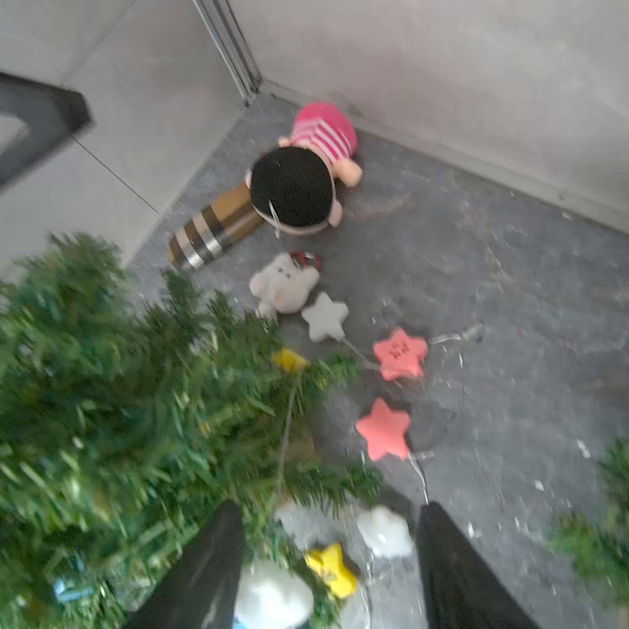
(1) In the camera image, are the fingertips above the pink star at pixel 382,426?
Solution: No
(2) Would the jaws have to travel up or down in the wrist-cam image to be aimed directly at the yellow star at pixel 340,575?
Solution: Down
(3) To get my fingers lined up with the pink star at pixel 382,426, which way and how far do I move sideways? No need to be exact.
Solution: Right by 5cm
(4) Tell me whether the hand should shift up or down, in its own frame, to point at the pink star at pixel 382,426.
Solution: Down
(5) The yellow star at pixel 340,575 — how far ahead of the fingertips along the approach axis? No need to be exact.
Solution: 14cm
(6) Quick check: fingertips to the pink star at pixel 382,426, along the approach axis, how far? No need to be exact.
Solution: 22cm
